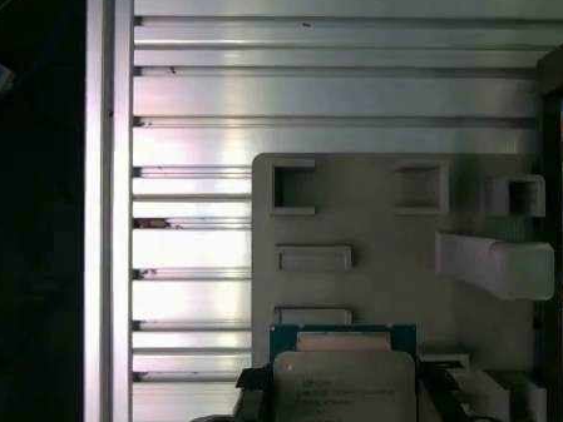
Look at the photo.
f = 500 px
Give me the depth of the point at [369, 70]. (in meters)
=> 0.387 meters
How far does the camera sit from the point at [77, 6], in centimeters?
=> 122.9 centimeters
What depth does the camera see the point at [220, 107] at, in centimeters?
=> 39.0 centimeters
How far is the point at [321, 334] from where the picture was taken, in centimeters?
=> 14.9 centimeters
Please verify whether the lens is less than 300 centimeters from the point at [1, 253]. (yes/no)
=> yes
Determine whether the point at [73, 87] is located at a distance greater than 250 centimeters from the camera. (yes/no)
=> no
